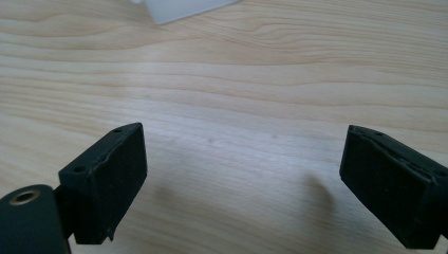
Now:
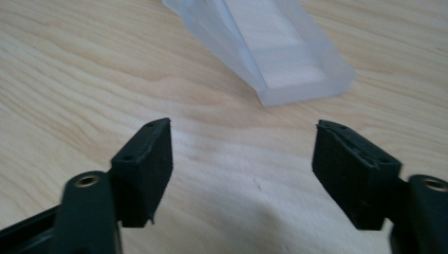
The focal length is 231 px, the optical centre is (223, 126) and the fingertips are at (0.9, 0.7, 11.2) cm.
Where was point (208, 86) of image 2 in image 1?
[99, 16]
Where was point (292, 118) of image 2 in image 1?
[188, 30]
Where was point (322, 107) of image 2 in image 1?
[219, 15]
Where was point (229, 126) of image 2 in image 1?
[120, 48]
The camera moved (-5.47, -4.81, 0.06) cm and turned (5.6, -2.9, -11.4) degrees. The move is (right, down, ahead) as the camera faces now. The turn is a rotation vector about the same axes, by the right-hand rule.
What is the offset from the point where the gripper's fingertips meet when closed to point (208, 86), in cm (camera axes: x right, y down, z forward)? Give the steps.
Match in image 1: (99, 16)
Lens distortion: small
Without the rotation = (99, 16) rotated by (-5.6, 2.9, 11.4) degrees = (139, 25)
Shift in x = 139 - 208 = -69 px
Pixels from centre = 139 - 223 = -84 px
Depth = (focal length * move right - pixels from centre * move ahead) / shift = (231 * (-5.47) - (-84) * 0.06) / (-69) = (-1263.57 - (-5.04)) / (-69) = -1258.53 / (-69) = 18.2 cm
Right of the camera = (x - centre x) * depth / focal length = (208 - 223) * 18.2 / 231 = -1.2 cm
Down from the camera = (y - centre y) * depth / focal length = (86 - 126) * 18.2 / 231 = -3.2 cm
From the fingertips = (right, down, depth) - fingertips = (-1.2, -3.2, 18.2) - (0.9, 0.7, 11.2) = (-2.1, -3.9, 7.0) cm
If I closed now, would that point be between the fingertips? no
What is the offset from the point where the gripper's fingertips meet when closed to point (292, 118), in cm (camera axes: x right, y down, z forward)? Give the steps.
Match in image 1: (188, 30)
Lens distortion: small
Without the rotation = (188, 30) rotated by (-5.6, 2.9, 11.4) degrees = (217, 52)
Shift in x = 217 - 292 = -75 px
Pixels from centre = 217 - 223 = -6 px
Depth = (focal length * move right - pixels from centre * move ahead) / shift = (231 * (-5.47) - (-6) * 0.06) / (-75) = (-1263.57 - (-0.36)) / (-75) = -1263.21 / (-75) = 16.8 cm
Right of the camera = (x - centre x) * depth / focal length = (292 - 223) * 16.8 / 231 = 5.0 cm
Down from the camera = (y - centre y) * depth / focal length = (118 - 126) * 16.8 / 231 = -0.6 cm
From the fingertips = (right, down, depth) - fingertips = (5.0, -0.6, 16.8) - (0.9, 0.7, 11.2) = (4.1, -1.3, 5.6) cm
If I closed now, would that point be between the fingertips? no
